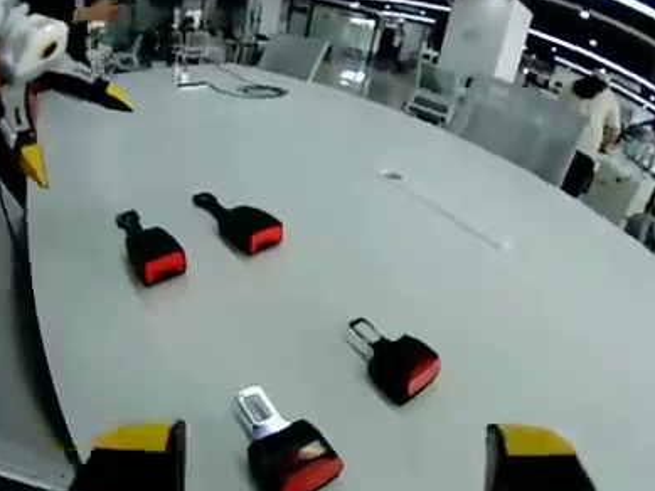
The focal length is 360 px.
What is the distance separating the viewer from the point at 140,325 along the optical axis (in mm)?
276

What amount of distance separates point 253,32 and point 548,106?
588.5 cm

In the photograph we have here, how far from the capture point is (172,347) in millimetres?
265

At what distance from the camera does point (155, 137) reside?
2.156ft

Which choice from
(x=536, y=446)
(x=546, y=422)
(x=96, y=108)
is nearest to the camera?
(x=536, y=446)

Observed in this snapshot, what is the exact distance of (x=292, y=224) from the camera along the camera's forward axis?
0.450m

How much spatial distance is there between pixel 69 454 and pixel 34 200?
41.8 cm

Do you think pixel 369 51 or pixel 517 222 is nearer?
pixel 517 222

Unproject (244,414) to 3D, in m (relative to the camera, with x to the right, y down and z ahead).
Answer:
(-0.058, 0.118, 0.225)

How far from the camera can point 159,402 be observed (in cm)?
22.1

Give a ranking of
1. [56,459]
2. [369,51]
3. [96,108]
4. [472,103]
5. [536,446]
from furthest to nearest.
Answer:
[369,51] > [472,103] > [96,108] > [56,459] > [536,446]

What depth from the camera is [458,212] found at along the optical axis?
576mm

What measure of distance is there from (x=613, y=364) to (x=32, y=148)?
2.314 ft

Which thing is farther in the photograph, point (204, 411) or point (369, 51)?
point (369, 51)

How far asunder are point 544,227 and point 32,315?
32.26 inches

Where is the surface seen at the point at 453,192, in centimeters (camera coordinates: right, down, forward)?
(24.3, -10.4, 65.3)

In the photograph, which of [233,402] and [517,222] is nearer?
[233,402]

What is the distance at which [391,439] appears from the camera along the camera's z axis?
23.1 cm

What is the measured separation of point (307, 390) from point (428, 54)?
596.3 cm

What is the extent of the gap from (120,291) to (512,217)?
2.120ft

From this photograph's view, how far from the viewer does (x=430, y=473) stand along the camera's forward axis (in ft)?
0.687

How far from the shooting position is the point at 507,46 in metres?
3.893

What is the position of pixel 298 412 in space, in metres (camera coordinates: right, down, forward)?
(-0.020, 0.122, 0.239)
